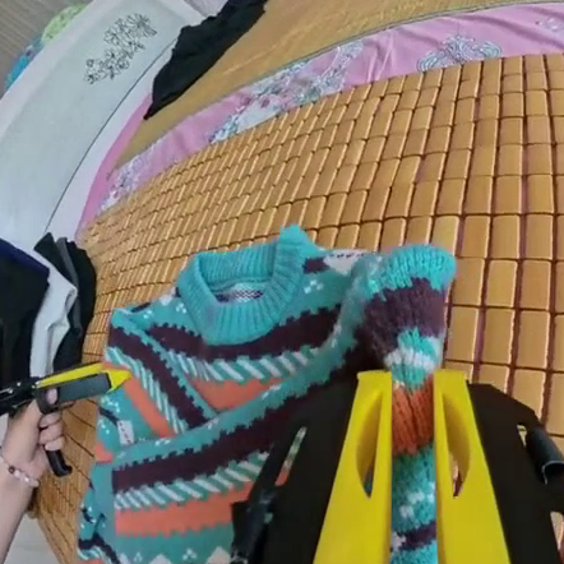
Operator: nearer the camera? the spot at [489, 504] or the spot at [318, 222]
Answer in JSON.
Robot: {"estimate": "spot at [489, 504]"}
Operator: Range to the spot at [544, 406], in cm? Answer in JSON.
Robot: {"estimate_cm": 16.9}
Operator: Hey, which is nearer the camera, the spot at [526, 294] or the spot at [328, 528]? Answer in JSON.
Robot: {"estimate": "spot at [328, 528]"}
Operator: Can you tell how far the spot at [186, 100] is from the camera, in cm? Answer in JSON.
Robot: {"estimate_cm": 110.6}
Operator: From the camera, how far is the spot at [328, 77], in cm? Answer in JSON.
Robot: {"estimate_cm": 56.1}
Operator: Taking depth into account, what's the distance between the spot at [489, 504] and the spot at [318, 222], in cm? Answer in JSON.
Robot: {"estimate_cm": 35.2}
